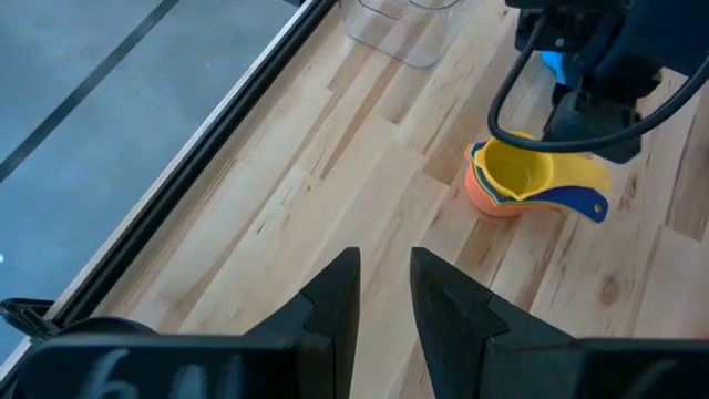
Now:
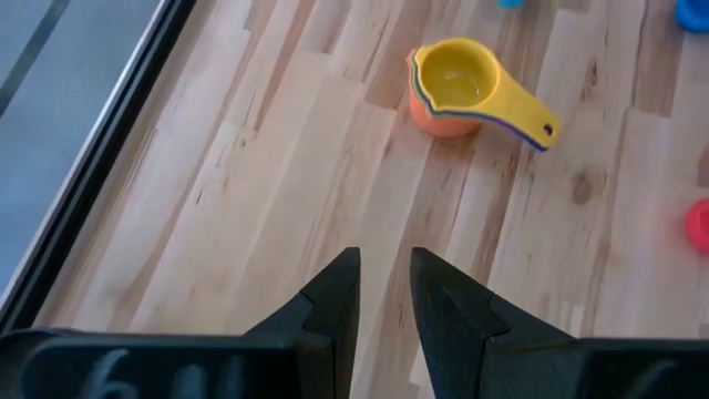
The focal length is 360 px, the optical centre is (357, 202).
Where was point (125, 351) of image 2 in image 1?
on the gripper
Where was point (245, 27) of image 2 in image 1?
[328, 87]
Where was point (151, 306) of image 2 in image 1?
[198, 317]
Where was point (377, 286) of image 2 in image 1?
[406, 343]
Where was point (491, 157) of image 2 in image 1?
[528, 244]
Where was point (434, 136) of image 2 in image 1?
[481, 214]
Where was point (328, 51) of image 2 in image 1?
[397, 122]
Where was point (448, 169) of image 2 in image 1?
[487, 246]
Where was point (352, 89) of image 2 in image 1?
[413, 159]
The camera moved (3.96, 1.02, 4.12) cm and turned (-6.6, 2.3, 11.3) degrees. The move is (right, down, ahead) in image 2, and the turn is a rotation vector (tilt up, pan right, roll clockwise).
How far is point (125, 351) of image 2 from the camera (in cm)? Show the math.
Match in image 1: it moves with the camera, so can't triangulate
Depth by eye ≈ 3.5 cm
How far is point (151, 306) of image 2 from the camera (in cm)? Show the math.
Match in image 1: (198, 317)
Lens distortion: small
Without the rotation = (198, 317) rotated by (6.6, -2.3, -11.3) degrees = (208, 304)
Disparity in x = 208 - 151 = 57 px
Pixels from centre = 208 - 357 = -149 px
Depth = (focal length × move right - pixels from centre × move ahead) / disparity = (360 × 3.96 - (-149) × 4.12) / 57 = (1425.6 - (-613.88)) / 57 = 2039.48 / 57 = 35.8 cm
